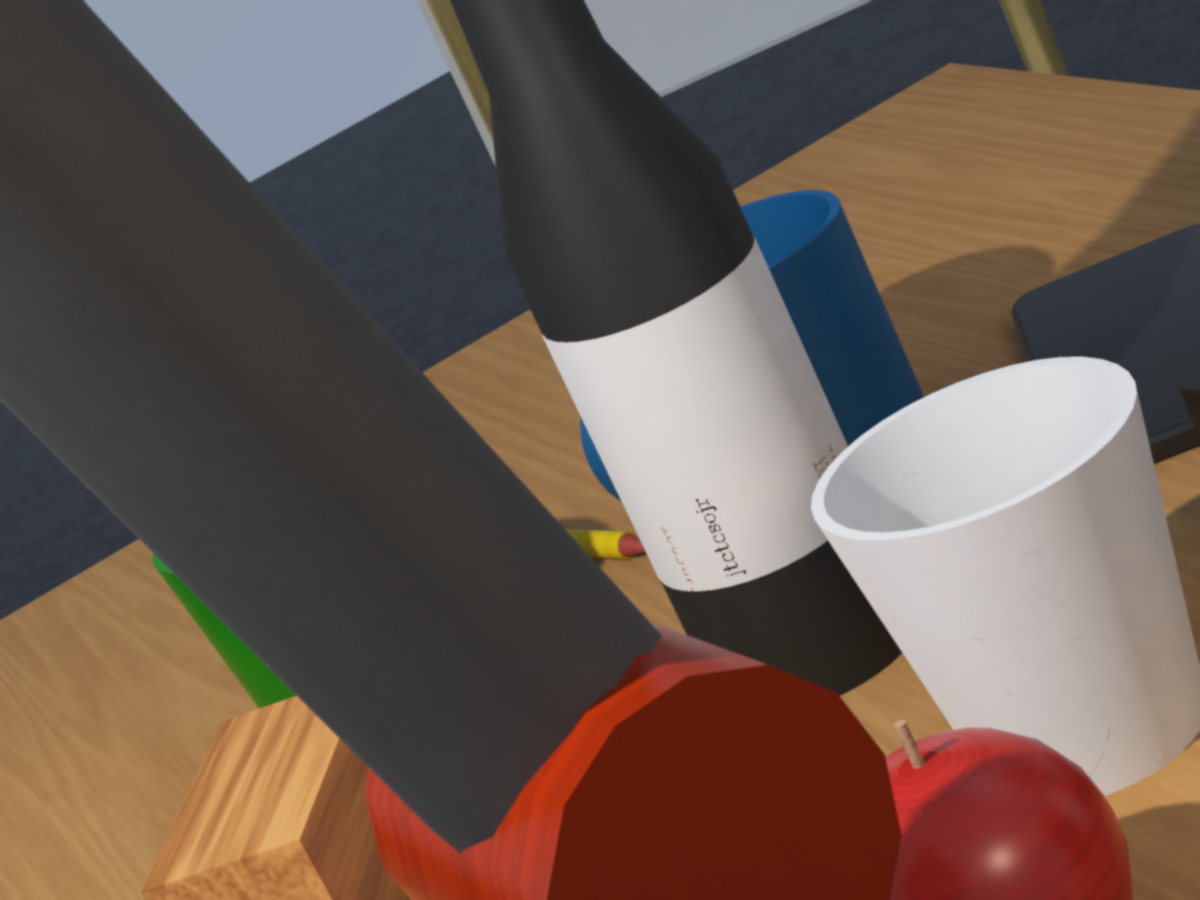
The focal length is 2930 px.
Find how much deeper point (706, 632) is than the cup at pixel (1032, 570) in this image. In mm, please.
133
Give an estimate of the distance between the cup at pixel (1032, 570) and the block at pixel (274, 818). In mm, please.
198
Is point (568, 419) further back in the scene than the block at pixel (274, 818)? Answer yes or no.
yes
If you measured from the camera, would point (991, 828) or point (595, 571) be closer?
point (595, 571)
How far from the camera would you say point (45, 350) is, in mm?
420
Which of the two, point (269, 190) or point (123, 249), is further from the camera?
point (269, 190)
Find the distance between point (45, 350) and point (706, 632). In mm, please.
369
